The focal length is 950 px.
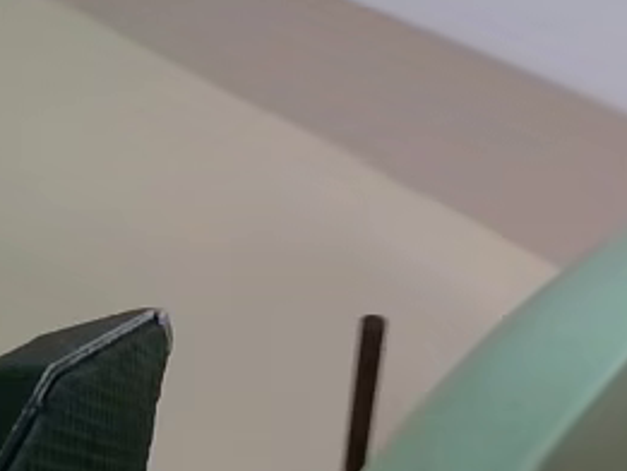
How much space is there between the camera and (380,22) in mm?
741

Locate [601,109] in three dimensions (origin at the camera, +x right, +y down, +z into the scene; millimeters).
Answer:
(196, -86, 630)

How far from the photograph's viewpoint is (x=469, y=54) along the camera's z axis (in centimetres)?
70.0

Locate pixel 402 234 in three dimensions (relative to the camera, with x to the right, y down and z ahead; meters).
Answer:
(0.045, -0.001, 0.473)

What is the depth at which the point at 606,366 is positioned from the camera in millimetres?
96

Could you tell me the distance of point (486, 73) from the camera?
0.670 m

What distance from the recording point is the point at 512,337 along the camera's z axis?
0.339 feet

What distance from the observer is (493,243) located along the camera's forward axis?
472 millimetres

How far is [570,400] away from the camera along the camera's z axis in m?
0.093

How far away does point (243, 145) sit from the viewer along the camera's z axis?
0.545 metres

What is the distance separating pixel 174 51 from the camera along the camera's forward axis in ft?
2.179

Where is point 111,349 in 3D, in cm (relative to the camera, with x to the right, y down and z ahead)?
(-1.8, 1.0, 8.7)
